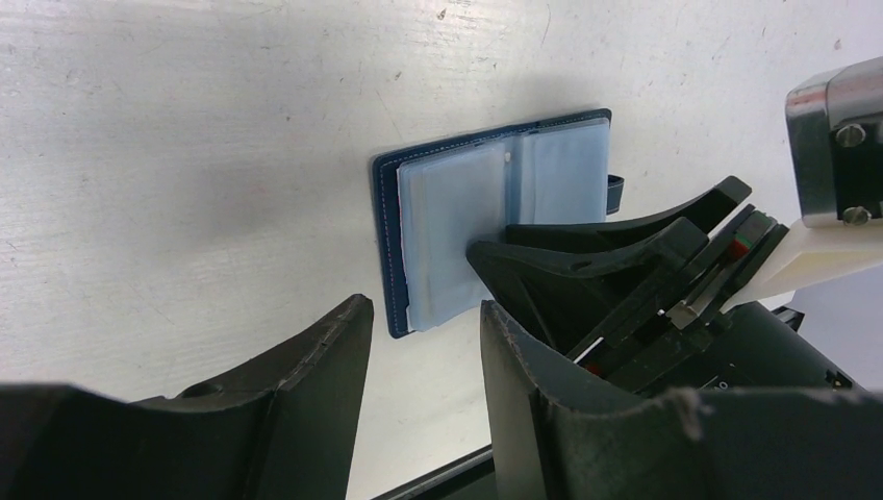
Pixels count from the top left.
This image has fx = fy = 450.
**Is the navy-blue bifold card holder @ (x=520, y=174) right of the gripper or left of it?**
Right.

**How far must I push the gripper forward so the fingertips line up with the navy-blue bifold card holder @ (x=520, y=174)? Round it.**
Roughly 4 inches.

